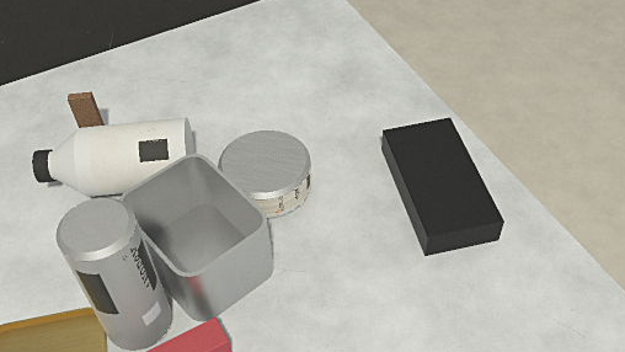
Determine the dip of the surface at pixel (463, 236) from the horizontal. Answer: 89°.
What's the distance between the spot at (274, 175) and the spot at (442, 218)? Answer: 15 centimeters.
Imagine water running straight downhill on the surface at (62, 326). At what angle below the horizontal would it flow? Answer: 1°.
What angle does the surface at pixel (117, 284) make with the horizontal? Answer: 90°.
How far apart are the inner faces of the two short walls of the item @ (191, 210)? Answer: 10 centimeters.
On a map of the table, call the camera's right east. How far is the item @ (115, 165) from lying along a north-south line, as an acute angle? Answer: 86°.
